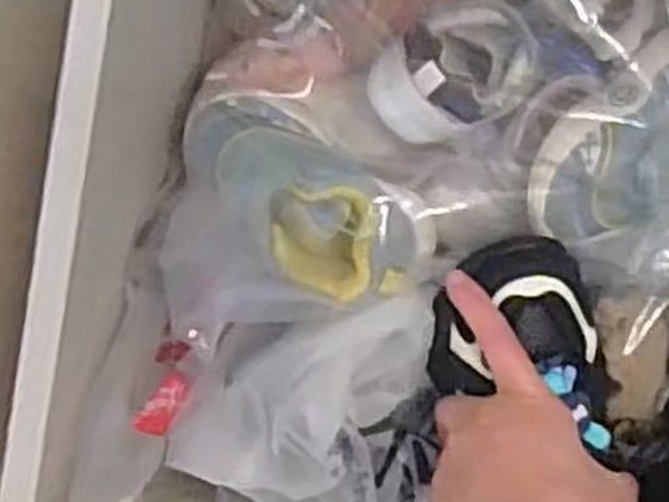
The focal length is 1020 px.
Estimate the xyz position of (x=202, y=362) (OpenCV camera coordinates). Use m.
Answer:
(-0.066, 0.057, 0.552)

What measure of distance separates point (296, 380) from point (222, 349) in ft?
0.202

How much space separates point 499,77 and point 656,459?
0.726ft

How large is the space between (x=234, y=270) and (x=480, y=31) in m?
0.177

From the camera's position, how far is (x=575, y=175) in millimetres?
507

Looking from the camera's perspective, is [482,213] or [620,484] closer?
[620,484]

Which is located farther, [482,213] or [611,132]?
[482,213]

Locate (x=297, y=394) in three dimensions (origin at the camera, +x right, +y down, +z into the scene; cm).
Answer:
(-1.6, 6.8, 50.1)

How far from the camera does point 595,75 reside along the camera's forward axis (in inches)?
20.69

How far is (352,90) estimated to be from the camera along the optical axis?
558 millimetres

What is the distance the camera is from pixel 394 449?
50.8cm

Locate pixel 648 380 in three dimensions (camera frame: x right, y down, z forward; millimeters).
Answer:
(163, 67, 523)

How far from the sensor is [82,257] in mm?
534

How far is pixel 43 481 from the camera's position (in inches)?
21.68

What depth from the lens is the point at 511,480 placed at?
1.406 feet

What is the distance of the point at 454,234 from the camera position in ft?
1.840

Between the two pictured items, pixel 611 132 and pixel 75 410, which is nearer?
pixel 611 132

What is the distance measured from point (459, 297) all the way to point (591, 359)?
0.073 meters

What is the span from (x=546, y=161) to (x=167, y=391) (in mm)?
232

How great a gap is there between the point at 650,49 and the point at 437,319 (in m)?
0.174

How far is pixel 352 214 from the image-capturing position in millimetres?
505
